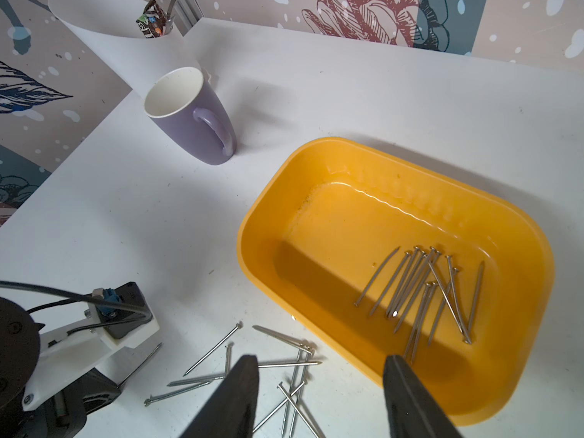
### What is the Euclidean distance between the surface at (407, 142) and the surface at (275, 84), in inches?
Just about 9.7 inches.

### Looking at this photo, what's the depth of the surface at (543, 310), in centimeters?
That's 15.8 centimeters.

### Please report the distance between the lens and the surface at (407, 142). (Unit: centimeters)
The surface at (407, 142) sits about 31.7 centimeters away.

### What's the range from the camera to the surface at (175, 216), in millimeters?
The camera is 385 millimeters from the surface at (175, 216).

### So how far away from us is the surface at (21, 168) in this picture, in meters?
It's 0.548 meters away.

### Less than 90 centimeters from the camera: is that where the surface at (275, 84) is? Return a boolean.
true

